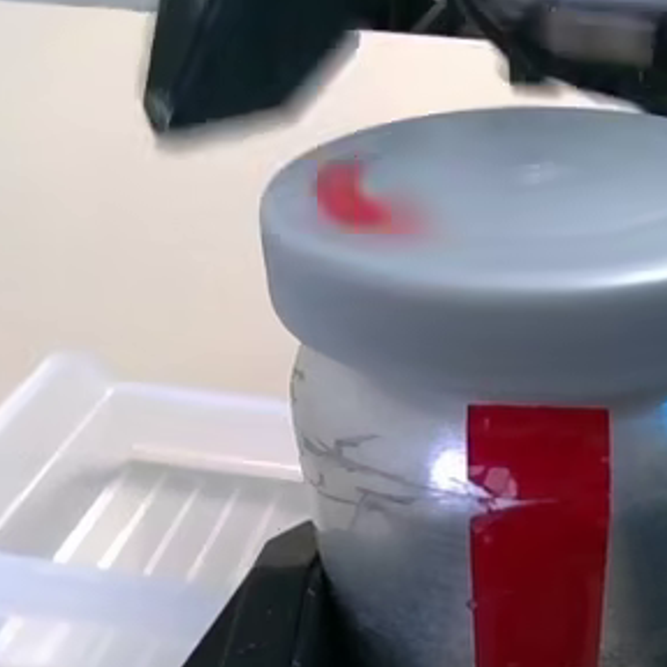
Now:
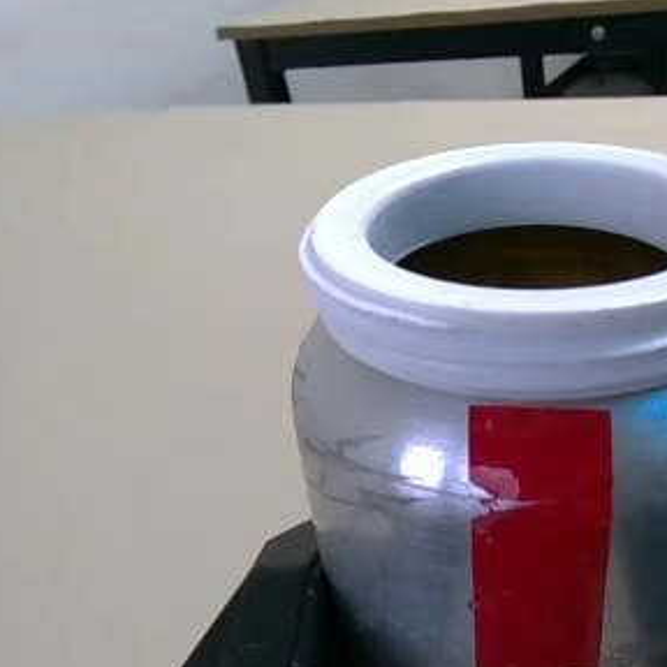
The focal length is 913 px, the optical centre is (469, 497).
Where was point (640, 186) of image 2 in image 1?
moved
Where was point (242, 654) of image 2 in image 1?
on the gripper
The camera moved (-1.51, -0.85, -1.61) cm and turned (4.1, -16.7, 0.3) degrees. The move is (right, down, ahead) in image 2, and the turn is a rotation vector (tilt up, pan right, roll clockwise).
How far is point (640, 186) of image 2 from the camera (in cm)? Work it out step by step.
Match in image 1: it moved, so can't triangulate
Estimated depth ≈ 9.7 cm
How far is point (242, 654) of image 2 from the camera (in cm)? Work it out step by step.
Match in image 1: it moves with the camera, so can't triangulate
Estimated depth ≈ 9.1 cm
